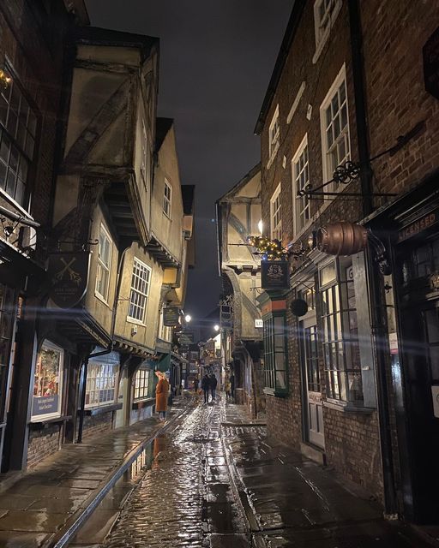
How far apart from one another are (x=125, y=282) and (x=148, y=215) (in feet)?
7.66

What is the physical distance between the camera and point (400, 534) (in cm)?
457

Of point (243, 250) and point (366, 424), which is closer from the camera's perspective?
point (366, 424)

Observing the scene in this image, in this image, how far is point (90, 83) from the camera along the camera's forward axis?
926cm

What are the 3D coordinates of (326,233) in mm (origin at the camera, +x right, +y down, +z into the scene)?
(1520, -580, 5859)

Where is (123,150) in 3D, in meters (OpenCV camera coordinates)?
(-2.08, -2.69, 8.94)

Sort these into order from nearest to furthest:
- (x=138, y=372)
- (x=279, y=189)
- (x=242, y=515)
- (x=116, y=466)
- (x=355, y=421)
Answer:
(x=242, y=515), (x=355, y=421), (x=116, y=466), (x=279, y=189), (x=138, y=372)

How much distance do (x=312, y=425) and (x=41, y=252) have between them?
681 cm

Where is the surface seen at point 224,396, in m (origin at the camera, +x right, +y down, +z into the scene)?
(0.46, 12.04, 40.25)

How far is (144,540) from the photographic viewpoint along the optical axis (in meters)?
4.49

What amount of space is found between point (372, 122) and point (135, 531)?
6474mm

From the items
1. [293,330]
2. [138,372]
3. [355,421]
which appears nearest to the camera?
[355,421]

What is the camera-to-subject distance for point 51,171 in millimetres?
8719

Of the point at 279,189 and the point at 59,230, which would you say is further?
the point at 279,189

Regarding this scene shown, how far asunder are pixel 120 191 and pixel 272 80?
6983mm

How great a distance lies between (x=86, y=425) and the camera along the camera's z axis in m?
11.5

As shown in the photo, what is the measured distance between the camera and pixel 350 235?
19.0ft

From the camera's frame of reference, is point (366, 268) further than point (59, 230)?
No

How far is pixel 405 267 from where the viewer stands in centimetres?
548

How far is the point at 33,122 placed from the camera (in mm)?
8109

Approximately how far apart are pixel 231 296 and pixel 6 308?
22547 mm

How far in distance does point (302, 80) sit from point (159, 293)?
10679mm

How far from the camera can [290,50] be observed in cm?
1176
